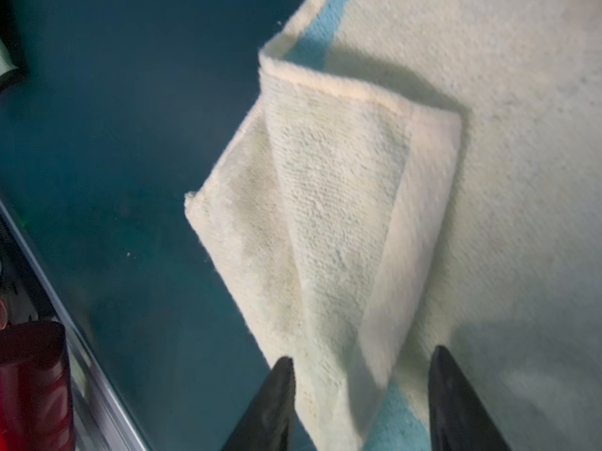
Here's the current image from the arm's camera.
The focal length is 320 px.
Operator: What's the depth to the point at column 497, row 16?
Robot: 75 mm
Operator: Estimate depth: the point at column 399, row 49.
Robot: 92 mm
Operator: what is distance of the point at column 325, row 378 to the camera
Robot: 122 mm
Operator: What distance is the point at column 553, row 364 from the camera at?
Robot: 84 mm
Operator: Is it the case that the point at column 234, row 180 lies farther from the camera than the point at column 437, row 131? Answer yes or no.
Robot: yes
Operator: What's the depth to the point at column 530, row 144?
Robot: 77 mm
